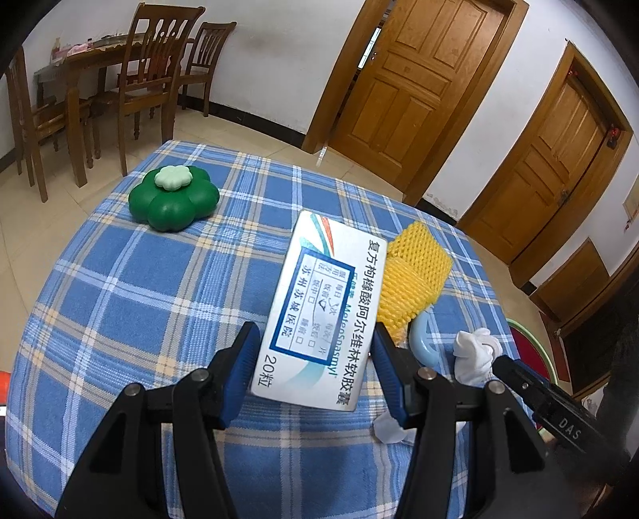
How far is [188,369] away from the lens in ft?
0.44

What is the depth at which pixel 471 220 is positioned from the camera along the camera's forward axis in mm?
1623

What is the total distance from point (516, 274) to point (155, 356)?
2.57 m

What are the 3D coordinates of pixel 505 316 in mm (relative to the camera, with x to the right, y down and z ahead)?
(1338, 371, 1331)

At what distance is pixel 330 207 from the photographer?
310 millimetres

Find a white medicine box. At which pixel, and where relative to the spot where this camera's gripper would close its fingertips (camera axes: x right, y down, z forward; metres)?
(320,304), offset (0.002, -0.017, -0.024)

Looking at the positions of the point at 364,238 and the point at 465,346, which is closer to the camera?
the point at 364,238

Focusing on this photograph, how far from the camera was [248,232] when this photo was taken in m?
0.23

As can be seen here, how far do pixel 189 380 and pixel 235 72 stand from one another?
2222 mm

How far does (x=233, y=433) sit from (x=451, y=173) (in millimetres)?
1831

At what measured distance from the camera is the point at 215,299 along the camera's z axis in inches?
6.88

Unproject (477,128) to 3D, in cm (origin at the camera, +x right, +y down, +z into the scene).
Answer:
(105.9, -89.4, 118.4)

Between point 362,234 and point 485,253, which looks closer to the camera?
point 362,234

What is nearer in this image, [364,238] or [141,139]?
[364,238]

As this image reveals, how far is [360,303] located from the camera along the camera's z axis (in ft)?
0.37

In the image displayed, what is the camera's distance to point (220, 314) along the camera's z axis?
16.8cm

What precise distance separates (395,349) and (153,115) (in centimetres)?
243.8

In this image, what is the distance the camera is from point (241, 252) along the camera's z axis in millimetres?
212
